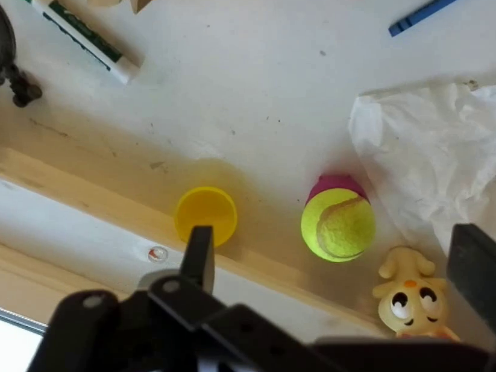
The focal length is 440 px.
- Within the frame, could more equal-width items be lined up side by side to the left of the tennis ball than to its right?
- yes
- If a box is put right beside the yellow cup on its right-hand side in the picture, is it horizontally closer to the tennis ball than the yellow cup is?
- yes
